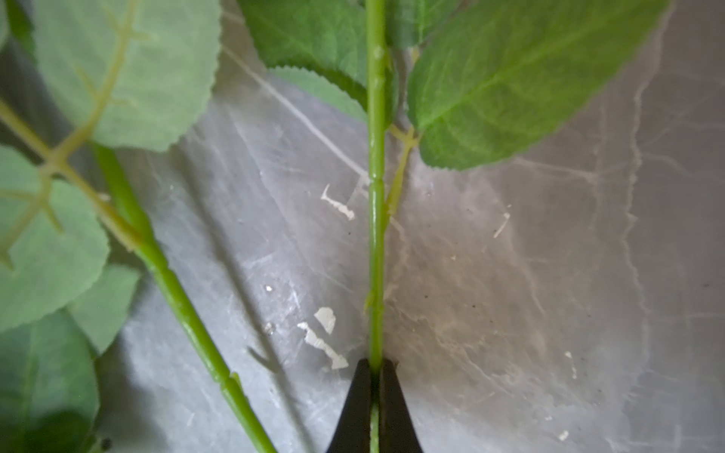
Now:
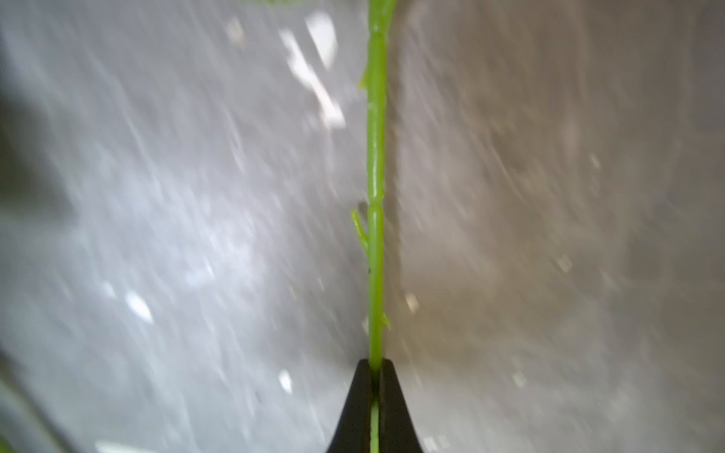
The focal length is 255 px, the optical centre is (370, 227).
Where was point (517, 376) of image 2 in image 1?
out of view
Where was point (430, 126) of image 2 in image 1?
[417, 357]
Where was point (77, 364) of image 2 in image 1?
out of view
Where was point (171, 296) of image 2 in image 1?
out of view
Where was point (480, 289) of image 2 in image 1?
out of view
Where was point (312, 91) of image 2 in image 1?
[321, 349]
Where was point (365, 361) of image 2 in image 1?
on the gripper
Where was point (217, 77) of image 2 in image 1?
[255, 355]
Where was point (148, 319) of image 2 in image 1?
out of view
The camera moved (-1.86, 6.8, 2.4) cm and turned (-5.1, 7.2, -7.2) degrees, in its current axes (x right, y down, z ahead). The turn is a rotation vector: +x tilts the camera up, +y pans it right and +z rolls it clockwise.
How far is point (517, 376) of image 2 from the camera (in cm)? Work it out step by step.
Same point in image 1: out of view, so can't triangulate
Estimated depth ≈ 11.4 cm
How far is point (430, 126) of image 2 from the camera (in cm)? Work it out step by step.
Same point in image 1: (417, 357)
Lens distortion: small, but non-square pixels can throw off triangulation
Estimated depth ≈ 7.9 cm
